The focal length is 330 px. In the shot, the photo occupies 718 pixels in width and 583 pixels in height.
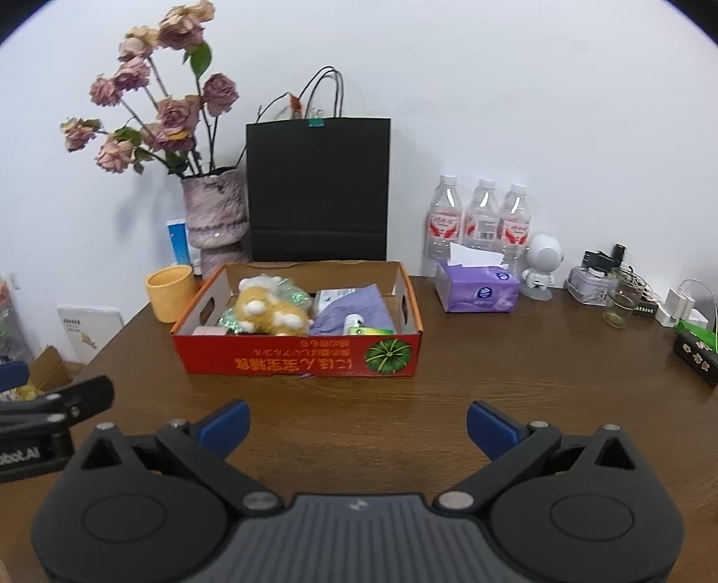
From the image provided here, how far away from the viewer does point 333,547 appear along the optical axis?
0.145ft

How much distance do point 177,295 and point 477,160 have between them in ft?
2.072

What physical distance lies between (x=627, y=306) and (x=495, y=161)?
410 mm

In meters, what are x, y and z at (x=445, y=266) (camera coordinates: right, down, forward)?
(0.160, -0.107, 0.596)

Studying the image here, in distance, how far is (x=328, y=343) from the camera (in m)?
0.407

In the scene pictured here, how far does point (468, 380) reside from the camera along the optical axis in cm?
43.8

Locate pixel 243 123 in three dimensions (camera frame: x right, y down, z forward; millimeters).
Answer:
(-243, -425, 581)

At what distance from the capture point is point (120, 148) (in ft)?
1.313

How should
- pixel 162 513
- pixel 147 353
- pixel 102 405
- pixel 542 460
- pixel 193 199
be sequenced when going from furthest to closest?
pixel 193 199, pixel 147 353, pixel 102 405, pixel 542 460, pixel 162 513

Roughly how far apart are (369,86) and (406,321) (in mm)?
460

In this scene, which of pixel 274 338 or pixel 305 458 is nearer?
pixel 305 458

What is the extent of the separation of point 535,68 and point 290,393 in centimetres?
74.8

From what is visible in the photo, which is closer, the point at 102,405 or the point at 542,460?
the point at 542,460

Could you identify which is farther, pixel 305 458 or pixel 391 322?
pixel 391 322

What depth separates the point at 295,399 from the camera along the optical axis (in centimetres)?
40.7

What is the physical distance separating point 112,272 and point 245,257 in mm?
533

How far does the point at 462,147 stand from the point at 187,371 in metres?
0.636

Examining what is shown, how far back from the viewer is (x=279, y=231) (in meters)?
0.585

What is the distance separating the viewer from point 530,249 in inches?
24.32

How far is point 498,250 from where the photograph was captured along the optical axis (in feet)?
2.036

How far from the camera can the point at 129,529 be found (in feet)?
0.128

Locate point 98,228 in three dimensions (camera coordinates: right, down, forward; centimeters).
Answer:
(-78.0, -28.8, 74.1)

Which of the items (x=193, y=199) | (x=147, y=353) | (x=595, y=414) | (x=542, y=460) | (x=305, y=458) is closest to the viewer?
(x=542, y=460)
